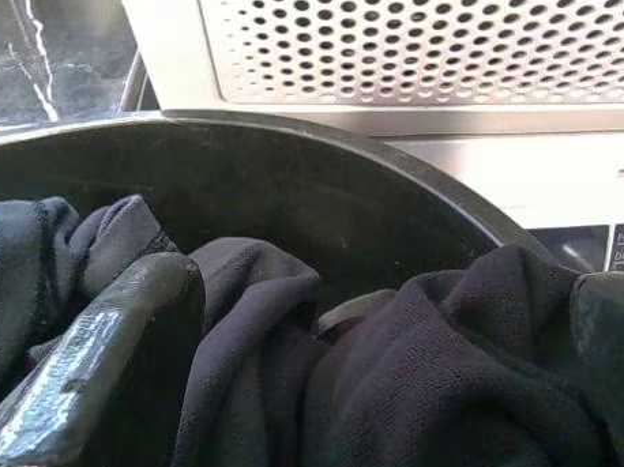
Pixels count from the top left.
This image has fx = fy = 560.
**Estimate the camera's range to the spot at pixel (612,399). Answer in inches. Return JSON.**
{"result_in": 3.3}

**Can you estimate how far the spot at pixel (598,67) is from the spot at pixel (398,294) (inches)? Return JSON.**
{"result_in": 5.5}

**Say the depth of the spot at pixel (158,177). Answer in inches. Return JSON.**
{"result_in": 9.1}

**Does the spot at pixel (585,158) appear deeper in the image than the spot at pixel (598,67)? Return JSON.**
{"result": true}

